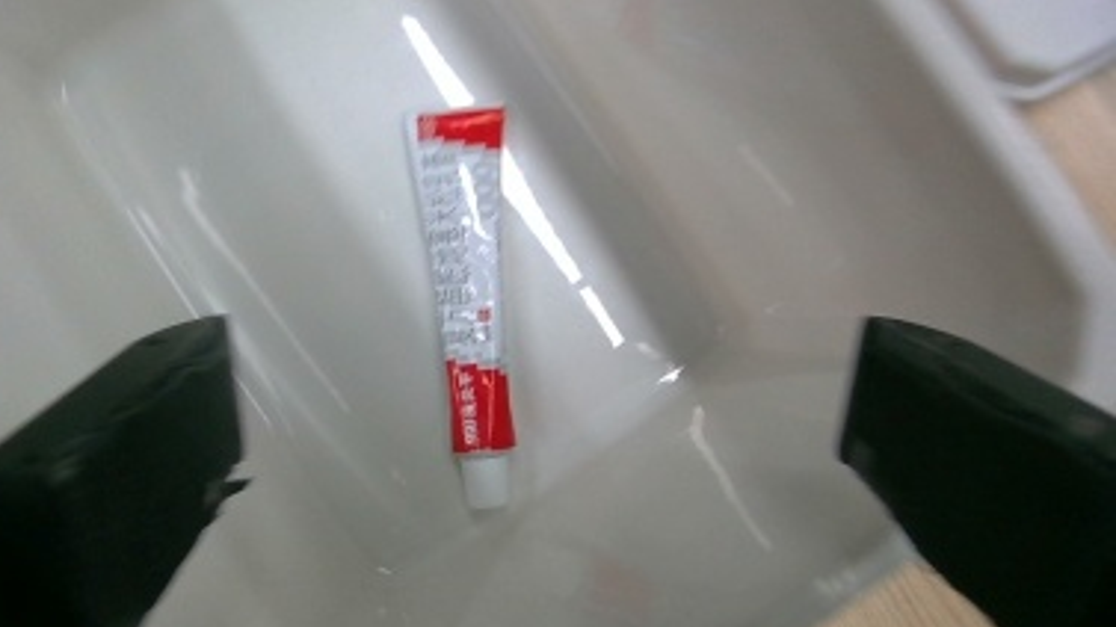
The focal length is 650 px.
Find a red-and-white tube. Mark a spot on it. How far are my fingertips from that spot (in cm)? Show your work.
Where the fingertips would meet: at (538, 341), depth ≈ 11.2 cm
Red-and-white tube: at (454, 137), depth ≈ 22.0 cm
Ahead = object depth − fingertip depth = 22.0 − 11.2 = 10.8 cm
Right of the fingertips ≈ -2.0 cm
Down from the fingertips ≈ -6.3 cm
Distance = √(ahead² + right² + down²) = √(10.8² + (-2.0)² + (-6.3)²) = 12.7 cm
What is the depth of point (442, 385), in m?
0.219
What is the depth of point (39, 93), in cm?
21.7
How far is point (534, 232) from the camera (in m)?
0.222
